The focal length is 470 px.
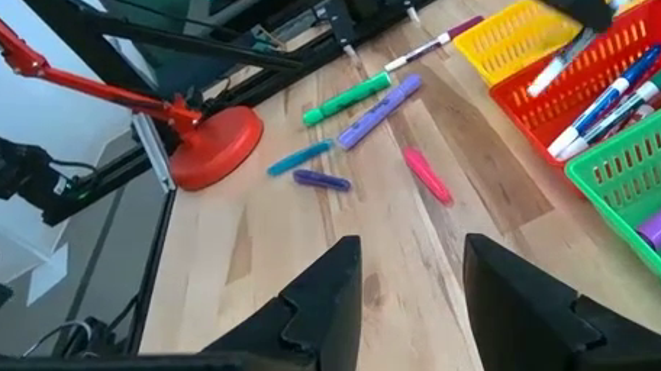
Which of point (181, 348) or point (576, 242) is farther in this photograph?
point (181, 348)

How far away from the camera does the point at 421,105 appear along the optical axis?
0.512 metres

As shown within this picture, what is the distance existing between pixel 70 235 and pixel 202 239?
300.9cm

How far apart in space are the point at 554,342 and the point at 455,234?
31.4cm

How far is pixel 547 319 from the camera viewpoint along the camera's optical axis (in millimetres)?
64

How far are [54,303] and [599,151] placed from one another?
2.924 m

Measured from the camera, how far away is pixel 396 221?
413 millimetres

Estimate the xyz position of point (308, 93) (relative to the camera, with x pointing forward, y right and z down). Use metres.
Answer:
(0.683, -0.031, -0.134)

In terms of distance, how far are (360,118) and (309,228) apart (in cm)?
14.5

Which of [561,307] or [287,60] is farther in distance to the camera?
[287,60]

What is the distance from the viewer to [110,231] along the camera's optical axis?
2.875 metres

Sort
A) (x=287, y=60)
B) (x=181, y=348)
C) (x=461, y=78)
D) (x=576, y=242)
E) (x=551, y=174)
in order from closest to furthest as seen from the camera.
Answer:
(x=576, y=242)
(x=551, y=174)
(x=181, y=348)
(x=461, y=78)
(x=287, y=60)

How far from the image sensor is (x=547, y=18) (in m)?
0.447

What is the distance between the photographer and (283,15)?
3.250 ft

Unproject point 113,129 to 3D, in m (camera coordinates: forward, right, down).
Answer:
(3.505, -1.553, -0.406)

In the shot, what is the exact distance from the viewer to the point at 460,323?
313 millimetres

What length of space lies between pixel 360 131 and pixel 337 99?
9.0 cm

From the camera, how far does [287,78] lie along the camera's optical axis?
29.01 inches

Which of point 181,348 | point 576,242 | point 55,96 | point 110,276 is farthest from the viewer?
point 55,96

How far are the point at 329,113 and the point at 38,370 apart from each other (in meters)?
0.571

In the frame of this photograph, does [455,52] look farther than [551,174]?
Yes

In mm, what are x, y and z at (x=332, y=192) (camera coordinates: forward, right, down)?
(490, 4, 6)

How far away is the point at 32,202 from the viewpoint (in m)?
0.815
